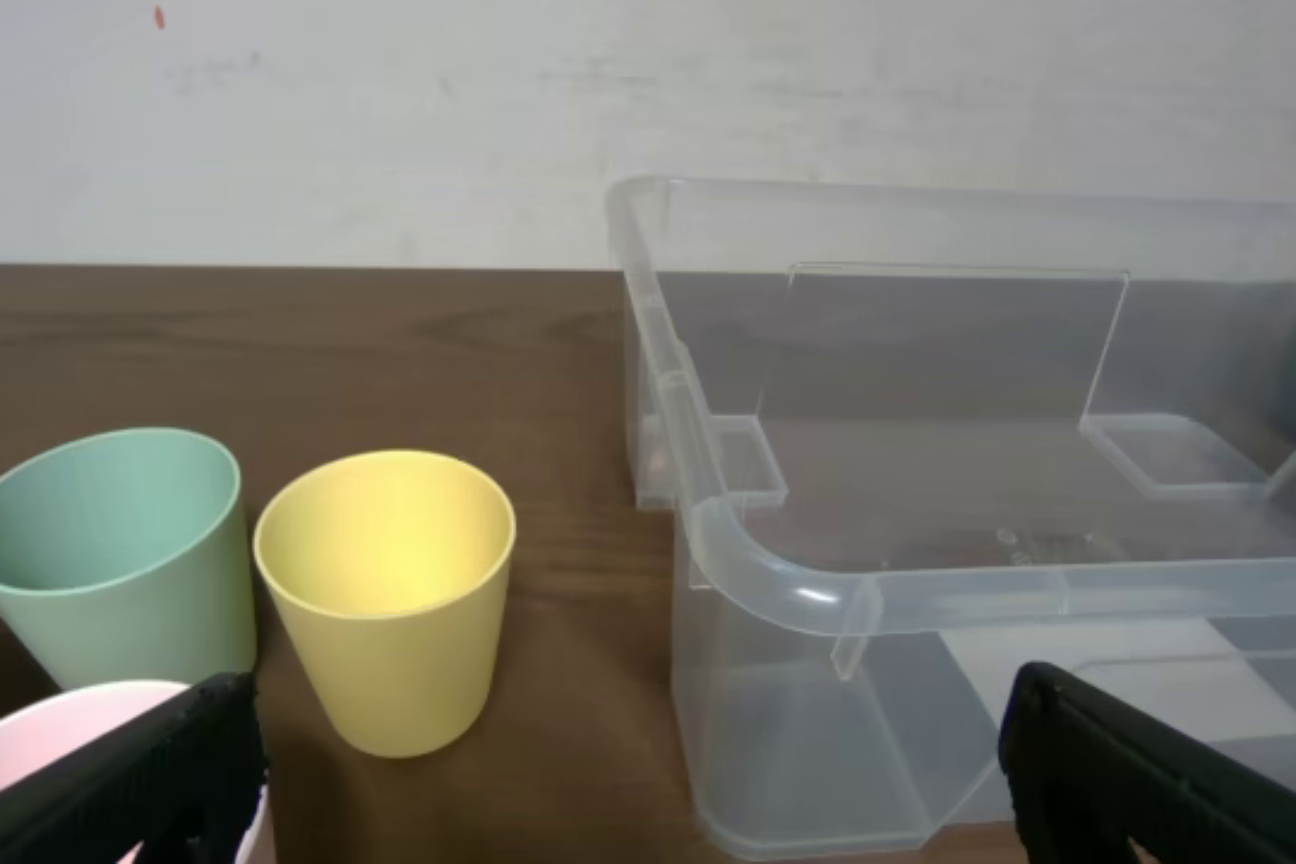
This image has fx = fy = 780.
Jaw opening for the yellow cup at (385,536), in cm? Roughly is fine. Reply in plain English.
The width across the yellow cup at (385,536) works out to 7 cm.
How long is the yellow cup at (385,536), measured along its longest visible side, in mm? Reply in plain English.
Measured along its longest side, the yellow cup at (385,536) is about 100 mm.
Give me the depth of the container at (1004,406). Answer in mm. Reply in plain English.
The camera sees the container at (1004,406) at a depth of 458 mm.
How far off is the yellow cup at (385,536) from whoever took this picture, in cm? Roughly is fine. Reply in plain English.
In camera coordinates, the yellow cup at (385,536) has a depth of 27 cm.
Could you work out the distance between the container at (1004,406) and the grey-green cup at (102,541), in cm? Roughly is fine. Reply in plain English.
The container at (1004,406) and the grey-green cup at (102,541) sit about 45 cm from each other.
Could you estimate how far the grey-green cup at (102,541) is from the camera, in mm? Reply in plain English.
The estimated depth of the grey-green cup at (102,541) from the camera is 270 mm.
